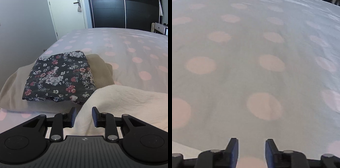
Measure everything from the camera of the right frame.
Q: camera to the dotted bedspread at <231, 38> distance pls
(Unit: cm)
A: The dotted bedspread at <231, 38> sits about 53.7 centimetres away.
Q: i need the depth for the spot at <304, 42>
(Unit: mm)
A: It's 607 millimetres away.
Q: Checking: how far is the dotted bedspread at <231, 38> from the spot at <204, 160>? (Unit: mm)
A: Approximately 492 millimetres.
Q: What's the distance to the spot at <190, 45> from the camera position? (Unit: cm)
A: Maybe 47.5 centimetres.
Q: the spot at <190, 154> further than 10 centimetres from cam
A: yes
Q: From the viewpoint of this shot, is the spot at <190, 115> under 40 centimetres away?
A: yes
